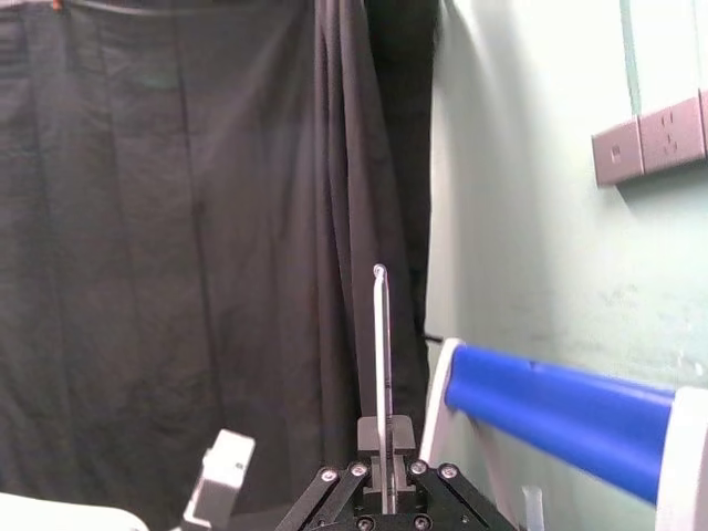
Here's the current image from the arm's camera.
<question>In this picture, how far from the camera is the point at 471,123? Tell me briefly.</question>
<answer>From the lens, the point at 471,123 is about 113.2cm away.</answer>
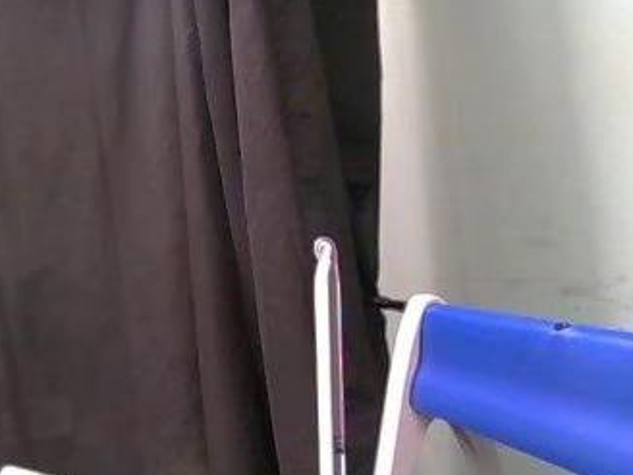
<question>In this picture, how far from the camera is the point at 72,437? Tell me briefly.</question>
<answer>From the lens, the point at 72,437 is about 113.8cm away.</answer>
